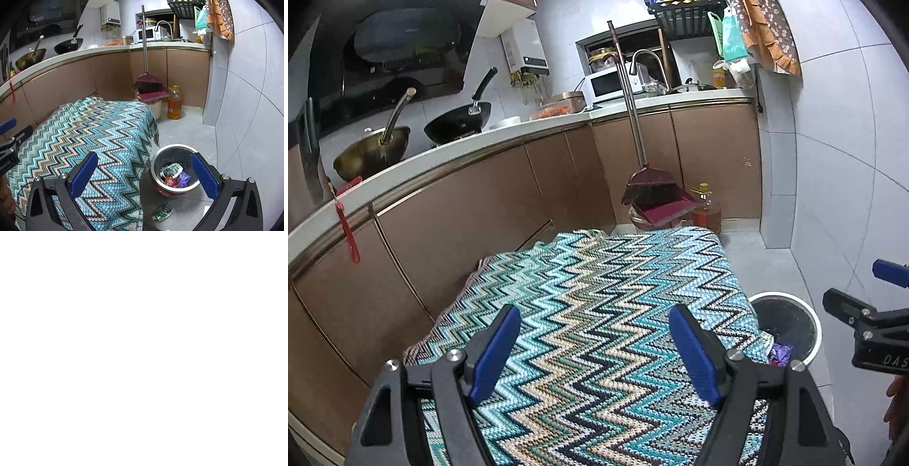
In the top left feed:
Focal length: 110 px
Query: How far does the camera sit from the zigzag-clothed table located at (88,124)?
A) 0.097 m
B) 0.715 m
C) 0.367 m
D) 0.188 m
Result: C) 0.367 m
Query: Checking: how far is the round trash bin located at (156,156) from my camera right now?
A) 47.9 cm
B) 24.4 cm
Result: A) 47.9 cm
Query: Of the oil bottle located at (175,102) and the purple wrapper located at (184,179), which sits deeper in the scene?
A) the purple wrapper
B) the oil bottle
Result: B) the oil bottle
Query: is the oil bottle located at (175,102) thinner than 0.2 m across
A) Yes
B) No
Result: A) Yes
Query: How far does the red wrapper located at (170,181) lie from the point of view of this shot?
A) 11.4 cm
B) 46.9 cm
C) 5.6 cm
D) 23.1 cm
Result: B) 46.9 cm
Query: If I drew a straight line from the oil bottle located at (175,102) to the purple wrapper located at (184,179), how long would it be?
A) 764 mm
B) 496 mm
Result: A) 764 mm
